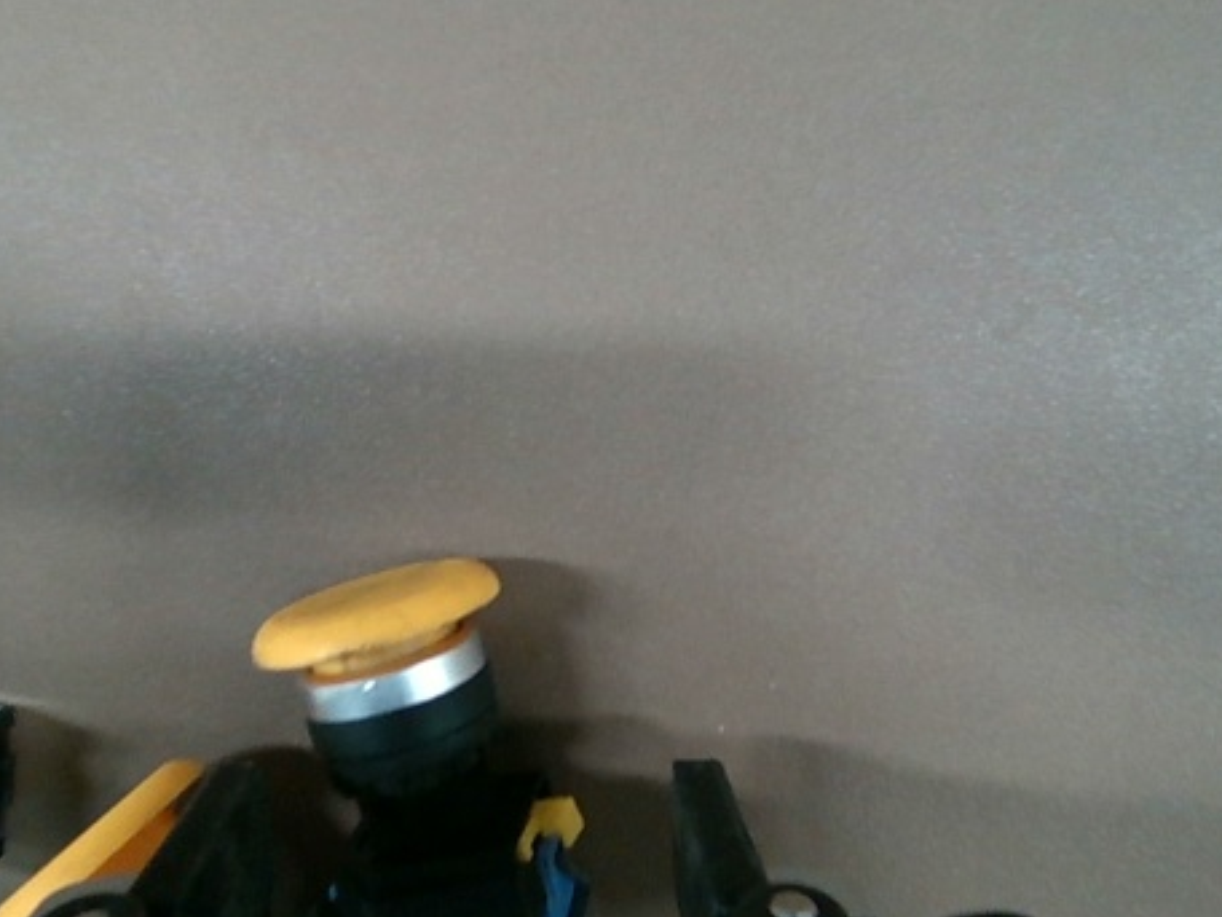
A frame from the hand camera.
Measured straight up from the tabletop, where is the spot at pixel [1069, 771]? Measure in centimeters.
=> It's 0.0cm up.
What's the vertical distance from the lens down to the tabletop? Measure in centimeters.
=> It's 17.0cm up.
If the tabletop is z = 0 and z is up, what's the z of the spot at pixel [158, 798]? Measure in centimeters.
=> It's 2.5cm up.
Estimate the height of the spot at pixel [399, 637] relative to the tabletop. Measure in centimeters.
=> It's 2.7cm up.
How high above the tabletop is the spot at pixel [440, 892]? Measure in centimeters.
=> It's 3.4cm up.
